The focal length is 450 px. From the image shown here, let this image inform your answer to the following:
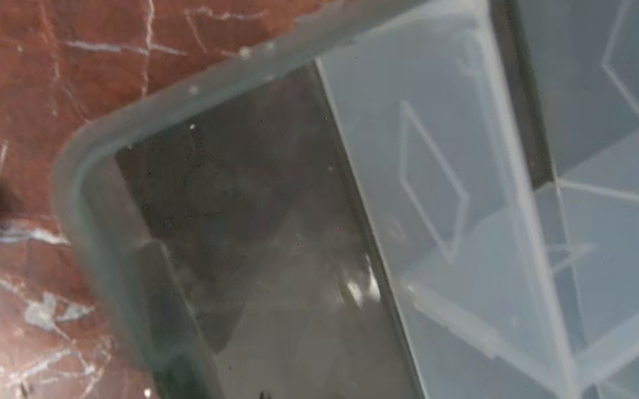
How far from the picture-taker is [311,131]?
0.424 ft

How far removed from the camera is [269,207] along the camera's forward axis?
12.7 centimetres

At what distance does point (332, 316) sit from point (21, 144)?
97 mm

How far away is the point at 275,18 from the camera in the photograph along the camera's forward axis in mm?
119

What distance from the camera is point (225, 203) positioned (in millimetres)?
121

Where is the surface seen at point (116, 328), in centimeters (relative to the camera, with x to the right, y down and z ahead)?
(-5.4, 3.2, 11.4)

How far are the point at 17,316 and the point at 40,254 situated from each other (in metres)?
0.016

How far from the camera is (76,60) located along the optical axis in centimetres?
9.8

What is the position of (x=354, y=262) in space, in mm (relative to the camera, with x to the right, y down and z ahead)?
(8, 17, 142)

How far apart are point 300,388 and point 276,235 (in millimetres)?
44

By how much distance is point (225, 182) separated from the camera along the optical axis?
0.120 meters

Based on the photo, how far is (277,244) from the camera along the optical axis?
5.12 inches

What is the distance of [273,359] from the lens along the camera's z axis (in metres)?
0.135

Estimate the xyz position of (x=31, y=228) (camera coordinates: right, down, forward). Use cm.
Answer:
(-7.1, 0.7, 10.0)

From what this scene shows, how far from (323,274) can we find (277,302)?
0.016 meters

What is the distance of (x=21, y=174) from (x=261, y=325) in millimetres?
75

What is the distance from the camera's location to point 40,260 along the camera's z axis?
10.2 cm
